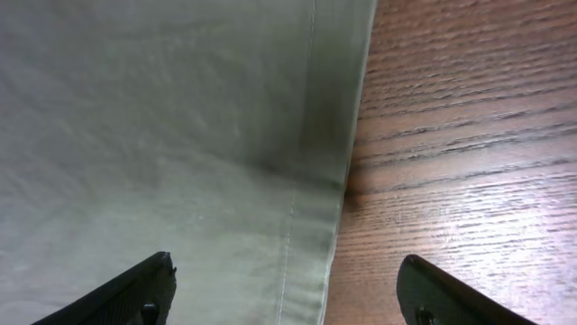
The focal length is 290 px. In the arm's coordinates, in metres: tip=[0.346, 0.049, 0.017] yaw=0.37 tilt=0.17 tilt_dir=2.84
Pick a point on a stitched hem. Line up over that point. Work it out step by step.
Stitched hem: pixel (297, 181)
Where the gripper would land: (295, 221)
Offset right in the image ≈ 0.001 m
Offset up in the image ≈ 0.019 m
Image right, in the arm's axes = (cos(yaw), sin(yaw)) = (cos(0.37), sin(0.37)) = (0.932, 0.362)
Image up, in the arm's axes = (-sin(yaw), cos(yaw)) = (-0.362, 0.932)
Move = offset right × image right + offset up × image up = 0.001 × (0.932, 0.362) + 0.019 × (-0.362, 0.932) = (-0.006, 0.018) m
New position = tip + move = (0.346, 0.049) + (-0.006, 0.018) = (0.340, 0.067) m
Length of the move = √((-0.006)² + 0.018²) = 0.019 m
Lined up before moving (within 0.02 m)? 0.019 < 0.02, so yes
